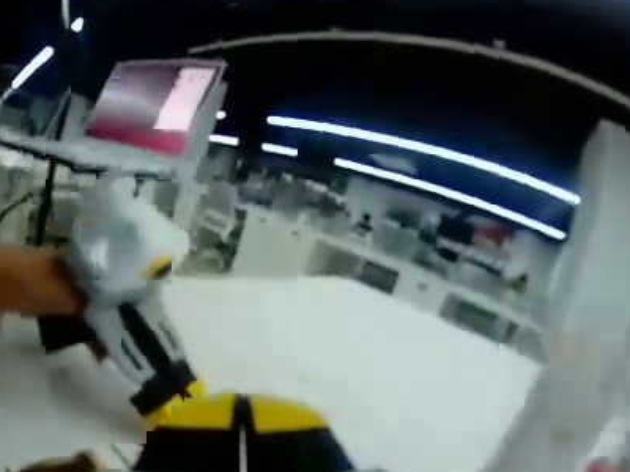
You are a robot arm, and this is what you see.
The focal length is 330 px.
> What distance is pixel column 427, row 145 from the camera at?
Its depth is about 4.471 m.
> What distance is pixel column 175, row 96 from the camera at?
Its depth is about 0.610 m.
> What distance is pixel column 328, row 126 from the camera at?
Its depth is about 4.689 m.
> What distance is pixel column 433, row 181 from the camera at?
Its depth is about 4.602 m.
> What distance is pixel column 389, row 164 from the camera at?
Its depth is about 4.724 m.
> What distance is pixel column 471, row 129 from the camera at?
Its depth is about 3.696 m.
